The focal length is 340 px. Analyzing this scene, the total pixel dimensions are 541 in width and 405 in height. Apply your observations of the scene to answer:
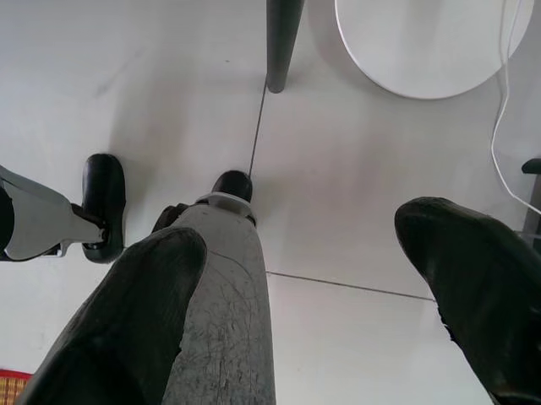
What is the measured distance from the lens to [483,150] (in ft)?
1.942

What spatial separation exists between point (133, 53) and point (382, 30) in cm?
40.8

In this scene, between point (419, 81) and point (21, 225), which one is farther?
point (419, 81)

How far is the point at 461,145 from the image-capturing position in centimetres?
58.7

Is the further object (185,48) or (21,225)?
(185,48)

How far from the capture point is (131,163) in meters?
0.586

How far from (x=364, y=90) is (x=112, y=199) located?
45.8cm

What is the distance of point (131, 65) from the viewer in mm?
571

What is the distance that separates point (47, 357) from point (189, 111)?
55.3cm

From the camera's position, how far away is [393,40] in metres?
0.529

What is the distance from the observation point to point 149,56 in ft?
1.867

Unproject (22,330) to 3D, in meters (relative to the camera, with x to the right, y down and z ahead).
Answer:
(-0.443, 0.240, 0.617)

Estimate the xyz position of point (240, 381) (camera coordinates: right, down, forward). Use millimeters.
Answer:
(-8, 56, 102)

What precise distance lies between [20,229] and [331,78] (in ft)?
1.580

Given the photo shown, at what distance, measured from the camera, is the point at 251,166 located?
1.921ft

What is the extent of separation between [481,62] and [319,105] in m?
0.264

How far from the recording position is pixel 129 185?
0.592 m

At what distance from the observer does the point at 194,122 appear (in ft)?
1.900

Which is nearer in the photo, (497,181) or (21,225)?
(21,225)

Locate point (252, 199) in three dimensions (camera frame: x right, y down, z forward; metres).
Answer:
(-0.025, 0.002, 0.595)

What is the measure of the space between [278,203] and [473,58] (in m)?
0.393
